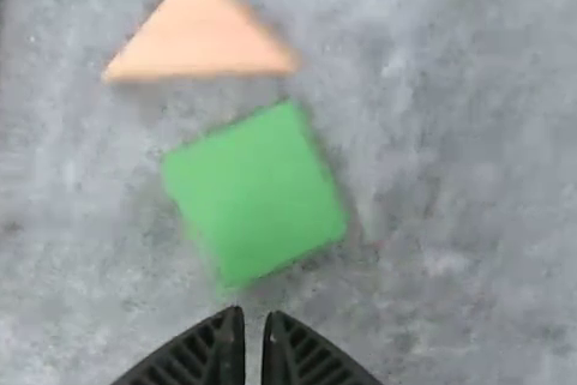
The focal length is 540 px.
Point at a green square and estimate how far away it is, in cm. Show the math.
Location: (253, 191)
Opposite edges: (224, 129), (286, 264)
Apparent span = √((286 - 224)² + (264 - 129)²) = 149 px
Real span ≈ 3.6 cm
Depth = focal length · real span / apparent span = 540 · 3.6 / 149 = 13.0 cm
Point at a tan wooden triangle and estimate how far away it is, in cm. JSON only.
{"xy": [203, 32], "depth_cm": 13.1}
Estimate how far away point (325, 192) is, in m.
0.131
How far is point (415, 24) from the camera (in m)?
0.142
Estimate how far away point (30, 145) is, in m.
0.135
